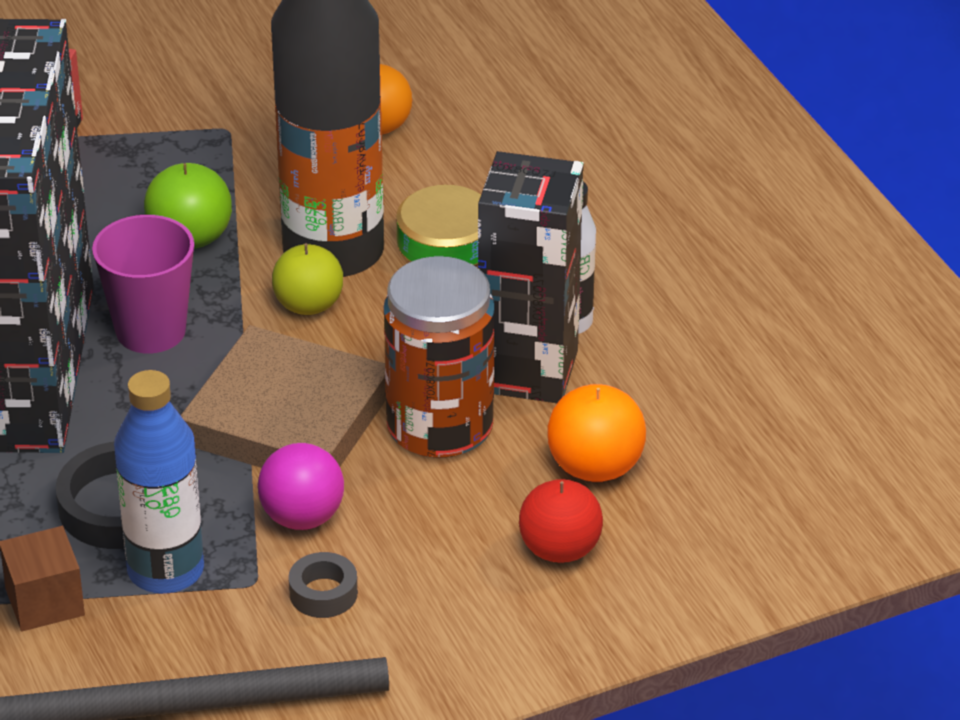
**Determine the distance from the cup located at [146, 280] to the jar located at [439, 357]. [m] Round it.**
0.3 meters

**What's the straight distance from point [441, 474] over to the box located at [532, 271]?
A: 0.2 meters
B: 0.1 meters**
A

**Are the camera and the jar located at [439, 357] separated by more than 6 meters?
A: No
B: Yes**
A

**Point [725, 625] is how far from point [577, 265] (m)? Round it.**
0.3 meters

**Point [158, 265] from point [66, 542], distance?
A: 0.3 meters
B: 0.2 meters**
A

